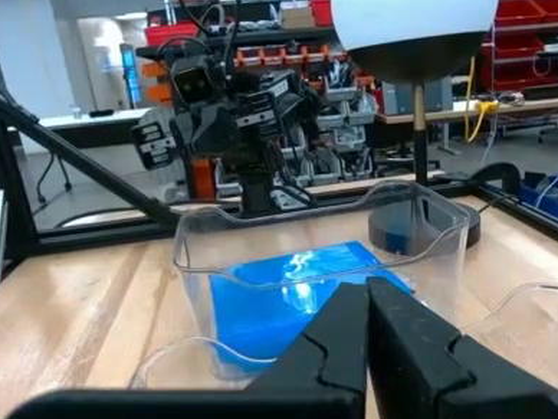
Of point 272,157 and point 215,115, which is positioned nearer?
point 215,115

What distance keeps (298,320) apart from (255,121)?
11.15 inches

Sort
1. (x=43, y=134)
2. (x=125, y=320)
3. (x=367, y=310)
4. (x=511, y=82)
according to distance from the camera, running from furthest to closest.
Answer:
1. (x=511, y=82)
2. (x=43, y=134)
3. (x=125, y=320)
4. (x=367, y=310)

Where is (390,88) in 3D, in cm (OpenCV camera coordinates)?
(53.8, -58.1, 222.1)

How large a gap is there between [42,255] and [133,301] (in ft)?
0.867

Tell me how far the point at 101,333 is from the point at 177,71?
1.019ft

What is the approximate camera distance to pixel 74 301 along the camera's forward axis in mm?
569

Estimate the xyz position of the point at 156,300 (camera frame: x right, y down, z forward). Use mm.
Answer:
(-139, 103, 546)

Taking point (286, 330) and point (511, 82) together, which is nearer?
point (286, 330)

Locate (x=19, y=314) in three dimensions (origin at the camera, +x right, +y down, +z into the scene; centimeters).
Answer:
(-29.3, 11.9, 55.4)

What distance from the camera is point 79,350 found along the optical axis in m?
0.467

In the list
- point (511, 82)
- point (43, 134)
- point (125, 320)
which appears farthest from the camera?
point (511, 82)

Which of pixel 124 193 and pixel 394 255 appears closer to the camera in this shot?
pixel 394 255

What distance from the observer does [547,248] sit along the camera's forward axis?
541 millimetres

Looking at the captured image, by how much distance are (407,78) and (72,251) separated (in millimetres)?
546

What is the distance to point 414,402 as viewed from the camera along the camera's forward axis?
68 millimetres

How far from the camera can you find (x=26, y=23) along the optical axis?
4.117m

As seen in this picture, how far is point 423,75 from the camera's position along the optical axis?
54.7 cm

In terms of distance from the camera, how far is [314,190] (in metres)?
0.812

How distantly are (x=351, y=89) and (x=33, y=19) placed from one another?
10.702 ft

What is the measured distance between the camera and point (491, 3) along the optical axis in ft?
1.683

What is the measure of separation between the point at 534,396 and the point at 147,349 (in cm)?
45.7

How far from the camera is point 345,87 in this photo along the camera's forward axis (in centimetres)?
216.1
